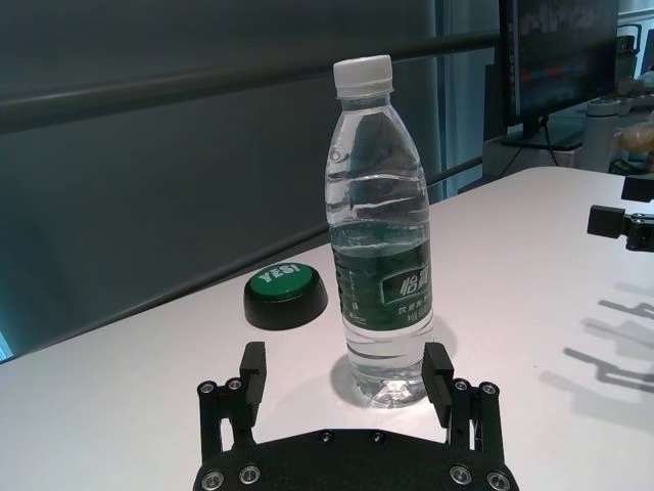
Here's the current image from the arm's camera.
**Question:** Which has the larger depth value, point (148, 220) or point (25, 159)?
A) point (25, 159)
B) point (148, 220)
**Answer:** B

**Question:** Which has the larger distance to the camera, point (317, 302) or point (292, 162)?
A) point (317, 302)
B) point (292, 162)
**Answer:** B

**Question:** Depth of point (593, 69) from the viewer?
A) 18.1 in
B) 28.3 in
C) 44.3 in
**Answer:** C

**Question:** Let me know the depth of point (543, 134).
A) 90.4 in
B) 182.7 in
C) 369.1 in
D) 44.8 in
**Answer:** D

**Question:** What distance separates point (639, 131) from the camera?
A) 57.4 in
B) 41.0 in
**Answer:** B

